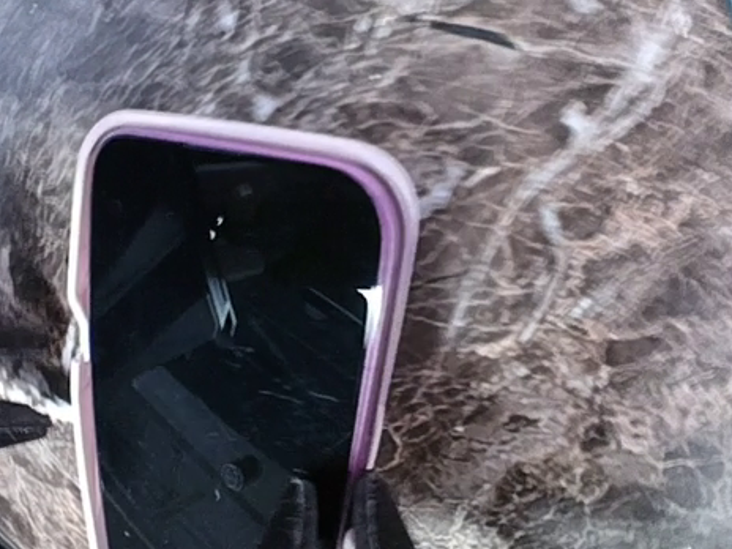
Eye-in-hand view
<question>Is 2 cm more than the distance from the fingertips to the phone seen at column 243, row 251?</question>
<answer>no</answer>
